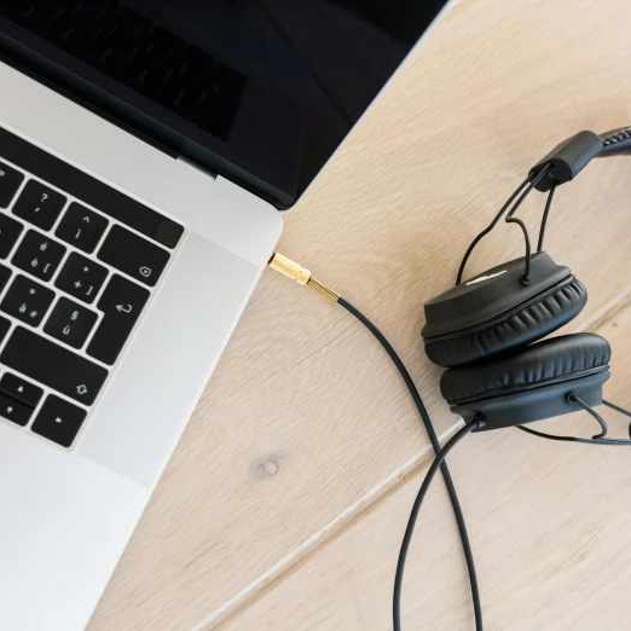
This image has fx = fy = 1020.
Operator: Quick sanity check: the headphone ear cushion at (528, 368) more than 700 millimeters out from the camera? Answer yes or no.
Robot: no
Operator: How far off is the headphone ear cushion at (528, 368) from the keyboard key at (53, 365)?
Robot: about 166 millimeters
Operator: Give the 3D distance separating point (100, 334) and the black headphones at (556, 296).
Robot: about 162 millimeters
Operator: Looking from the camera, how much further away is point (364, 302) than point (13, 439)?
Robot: about 71 millimeters
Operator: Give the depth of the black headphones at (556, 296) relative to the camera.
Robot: about 370 millimeters
